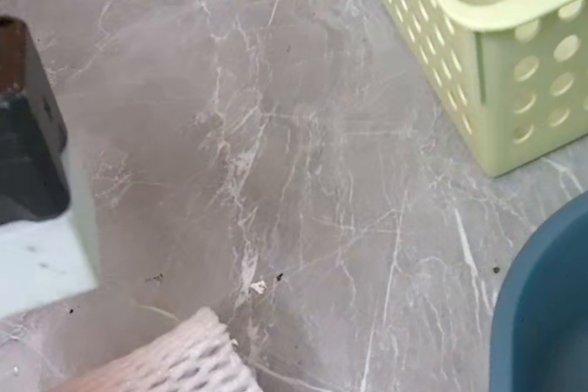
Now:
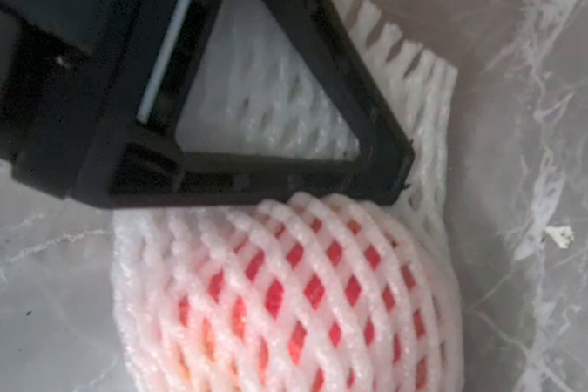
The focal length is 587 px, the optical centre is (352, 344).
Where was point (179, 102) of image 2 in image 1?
moved
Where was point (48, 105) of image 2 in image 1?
moved
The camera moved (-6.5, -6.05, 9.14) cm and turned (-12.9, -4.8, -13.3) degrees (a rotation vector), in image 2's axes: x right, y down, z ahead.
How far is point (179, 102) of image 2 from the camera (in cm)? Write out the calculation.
Match in image 1: it moved, so can't triangulate
Estimated depth ≈ 11.0 cm
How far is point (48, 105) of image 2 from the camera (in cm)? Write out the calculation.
Match in image 1: it moved, so can't triangulate
Estimated depth ≈ 9.6 cm
